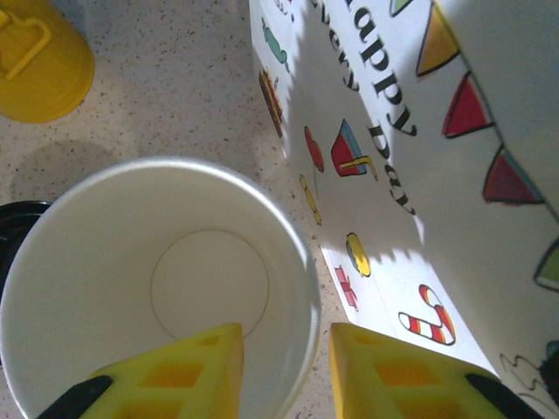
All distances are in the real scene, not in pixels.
Euclidean the point at (416, 286)–the point at (461, 311) = 26 mm
the point at (64, 123) depth estimate = 277 mm
sensor-to-point at (461, 311) distance = 90 mm
estimated 3D distance, the point at (244, 111) to the point at (35, 340) = 216 mm
the point at (244, 111) observed depth = 283 mm
the point at (416, 286) depth = 116 mm
the point at (383, 301) camera range = 158 mm
the point at (35, 340) depth (from camera) = 118 mm
